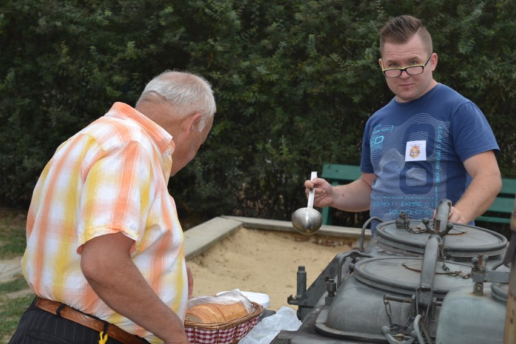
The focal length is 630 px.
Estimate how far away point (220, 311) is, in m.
2.494
